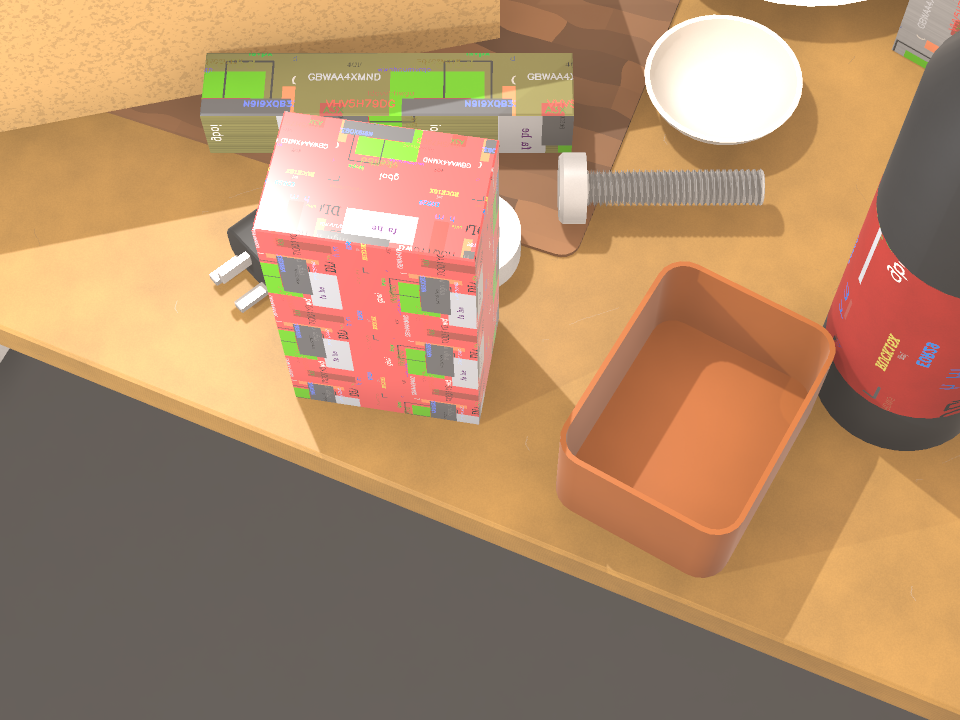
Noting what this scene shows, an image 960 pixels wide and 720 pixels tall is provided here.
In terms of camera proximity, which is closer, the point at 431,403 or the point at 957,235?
the point at 957,235

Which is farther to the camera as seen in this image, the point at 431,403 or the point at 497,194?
the point at 431,403

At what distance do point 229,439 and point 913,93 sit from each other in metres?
1.084

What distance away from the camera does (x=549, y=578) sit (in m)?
1.722

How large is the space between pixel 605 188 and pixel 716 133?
8.5 cm

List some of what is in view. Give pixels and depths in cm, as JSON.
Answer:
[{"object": "box", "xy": [383, 263], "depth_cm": 66.7}, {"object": "bowl", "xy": [723, 79], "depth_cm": 89.1}]

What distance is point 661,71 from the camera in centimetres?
88.1

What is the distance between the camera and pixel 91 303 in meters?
0.834

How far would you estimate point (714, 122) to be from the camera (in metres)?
0.878

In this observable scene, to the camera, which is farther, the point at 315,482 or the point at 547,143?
the point at 315,482

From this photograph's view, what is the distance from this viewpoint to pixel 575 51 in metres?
0.902

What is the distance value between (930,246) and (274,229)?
0.889 feet

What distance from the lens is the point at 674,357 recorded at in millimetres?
813

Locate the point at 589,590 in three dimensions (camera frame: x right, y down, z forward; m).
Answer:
(0.120, 0.253, 1.716)

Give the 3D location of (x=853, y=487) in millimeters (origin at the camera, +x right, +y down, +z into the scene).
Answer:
(187, 64, 782)

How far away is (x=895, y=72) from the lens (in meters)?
0.897

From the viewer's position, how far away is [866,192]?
861 millimetres

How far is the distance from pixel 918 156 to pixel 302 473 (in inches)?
48.99
